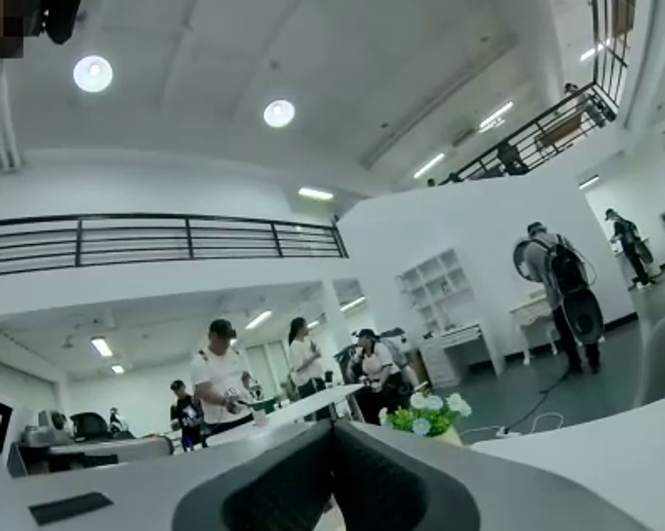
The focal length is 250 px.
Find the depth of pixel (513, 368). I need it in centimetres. 264.1cm.
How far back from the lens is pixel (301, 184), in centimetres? 604.3cm.
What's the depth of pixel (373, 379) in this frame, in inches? 103.8in.
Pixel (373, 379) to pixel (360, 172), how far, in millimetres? 6371mm.
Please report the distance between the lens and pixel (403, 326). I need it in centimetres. 418.8cm.
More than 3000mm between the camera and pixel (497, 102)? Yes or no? Yes.
